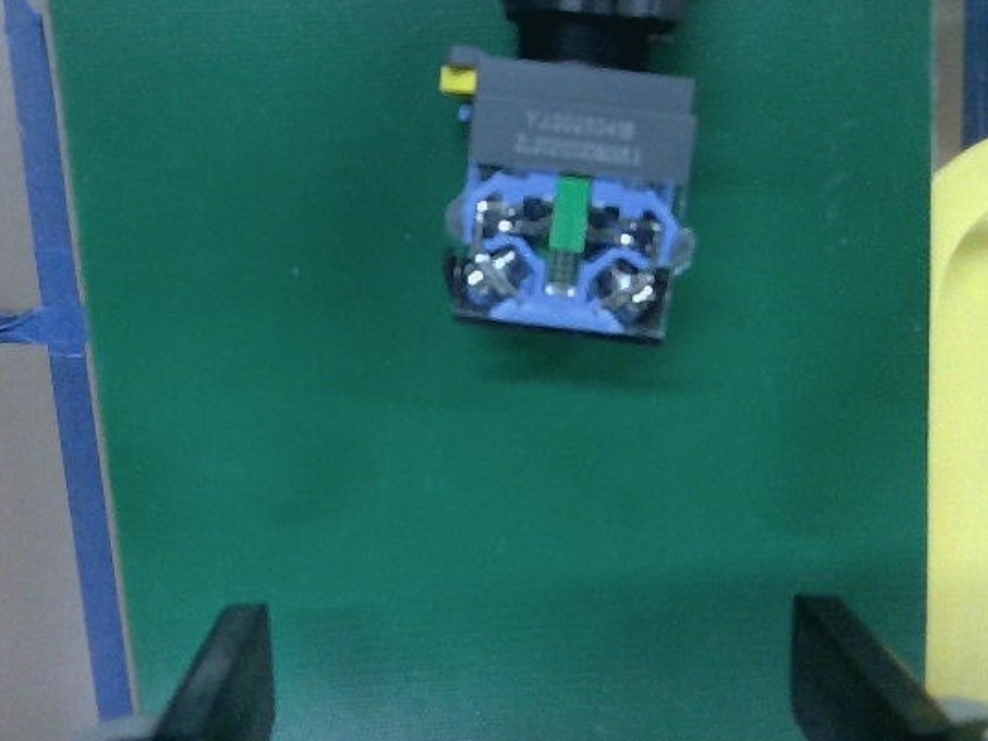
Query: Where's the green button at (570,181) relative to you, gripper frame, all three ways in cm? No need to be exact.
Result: 0 right, 8 up, 3 back
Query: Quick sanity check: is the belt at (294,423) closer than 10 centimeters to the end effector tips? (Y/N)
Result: Y
